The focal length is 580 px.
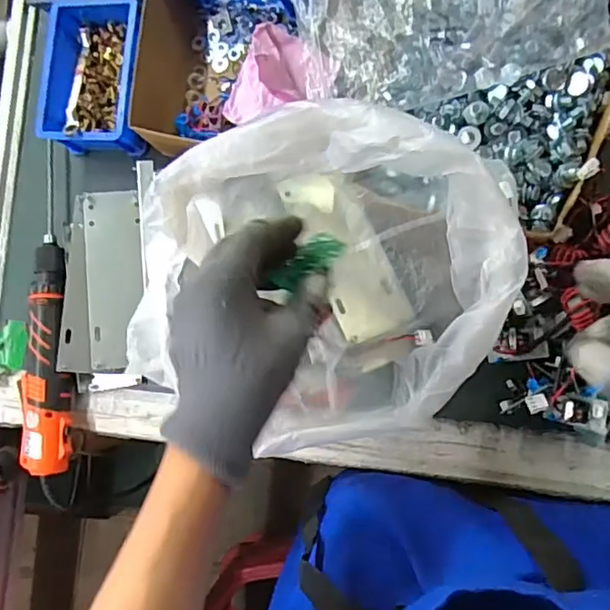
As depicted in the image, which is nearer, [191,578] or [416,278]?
[191,578]

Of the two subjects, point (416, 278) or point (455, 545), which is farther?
point (416, 278)

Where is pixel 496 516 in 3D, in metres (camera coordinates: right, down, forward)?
(0.139, 0.153, 0.410)

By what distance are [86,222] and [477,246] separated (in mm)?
388

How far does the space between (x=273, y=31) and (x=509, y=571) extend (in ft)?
1.516

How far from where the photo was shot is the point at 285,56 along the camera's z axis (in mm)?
513

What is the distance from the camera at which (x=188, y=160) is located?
15.78 inches

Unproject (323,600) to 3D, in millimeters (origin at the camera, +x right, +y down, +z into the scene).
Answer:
(13, 206, 397)

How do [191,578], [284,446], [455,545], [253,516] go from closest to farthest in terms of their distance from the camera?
[191,578]
[455,545]
[284,446]
[253,516]

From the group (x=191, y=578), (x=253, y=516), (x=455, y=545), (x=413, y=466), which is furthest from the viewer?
(x=253, y=516)

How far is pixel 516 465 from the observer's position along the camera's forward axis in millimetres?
500

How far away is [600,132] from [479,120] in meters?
0.094

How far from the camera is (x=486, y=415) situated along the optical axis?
0.510 m

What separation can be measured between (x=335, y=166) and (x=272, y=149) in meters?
0.045

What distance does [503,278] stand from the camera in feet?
1.318

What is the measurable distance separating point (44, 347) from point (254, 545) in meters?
0.752

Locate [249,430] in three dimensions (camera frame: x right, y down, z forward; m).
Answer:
(-0.029, 0.067, 0.304)

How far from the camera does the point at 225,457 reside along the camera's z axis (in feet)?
0.972

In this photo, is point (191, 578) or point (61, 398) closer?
point (191, 578)

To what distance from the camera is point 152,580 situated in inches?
11.38

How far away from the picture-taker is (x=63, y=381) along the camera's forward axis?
0.590 meters

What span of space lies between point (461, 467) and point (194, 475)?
0.295m

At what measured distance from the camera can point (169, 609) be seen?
11.77 inches
